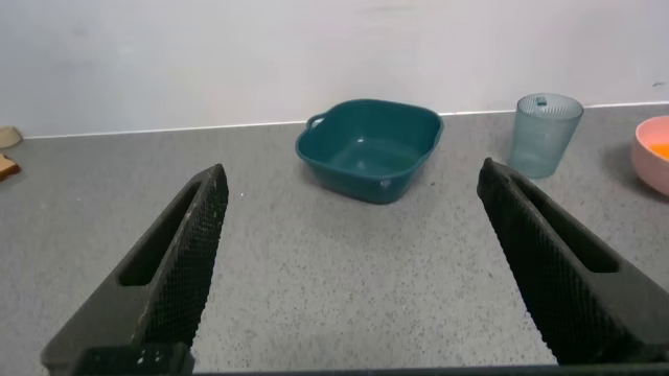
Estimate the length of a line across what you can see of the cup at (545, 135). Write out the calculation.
Physical size ≈ 8.1 cm
Edges: (514, 120), (566, 146)
Size in pixels = √((566 − 514)² + (146 − 120)²) = 58 px
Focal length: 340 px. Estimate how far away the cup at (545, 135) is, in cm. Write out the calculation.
Depth = focal length × physical size / size in pixels = 340 × 8.1 / 58 = 47.5 cm
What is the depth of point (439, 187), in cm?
54.2
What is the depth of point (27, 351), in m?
0.412
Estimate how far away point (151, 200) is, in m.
0.614
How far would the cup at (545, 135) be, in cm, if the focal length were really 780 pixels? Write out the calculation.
Depth = focal length × physical size / size in pixels = 780 × 8.1 / 58 = 108.9 cm
